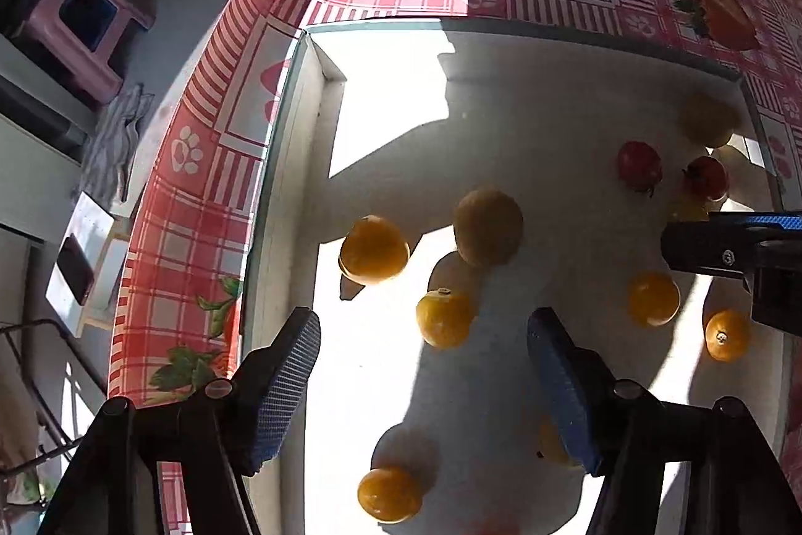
Tell me how far into the scene the red cherry tomato at (641,169) sits, measured from the camera. Tell me briefly.
It's 13.8 cm away.
For a two-finger grasp, how wide is the dull tan fruit at (486,217)? Tell me briefly.
I'd say 2.4 cm.
